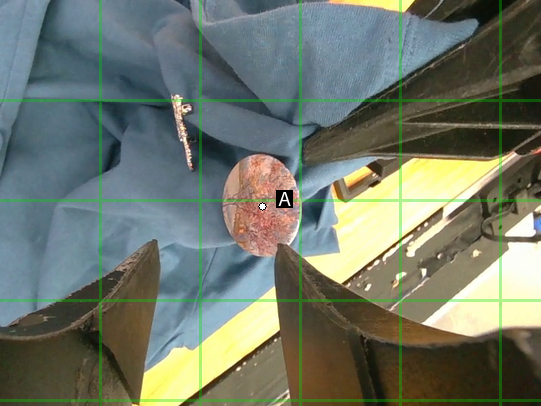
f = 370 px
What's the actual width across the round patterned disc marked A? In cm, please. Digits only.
3.4
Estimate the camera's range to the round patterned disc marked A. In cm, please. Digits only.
15.1
